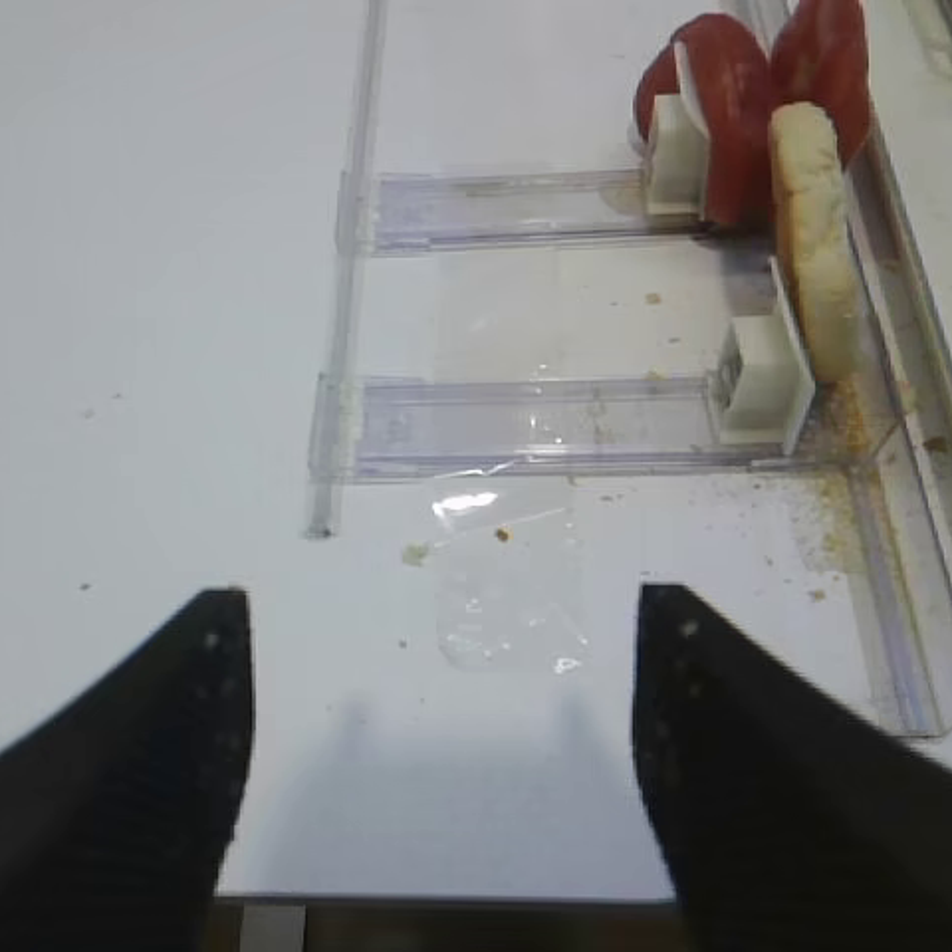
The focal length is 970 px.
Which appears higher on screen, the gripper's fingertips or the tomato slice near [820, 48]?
The tomato slice near [820, 48].
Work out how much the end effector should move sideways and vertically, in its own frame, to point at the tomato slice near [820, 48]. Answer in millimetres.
134 millimetres to the right, 69 millimetres up.
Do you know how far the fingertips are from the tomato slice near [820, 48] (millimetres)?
300 millimetres.
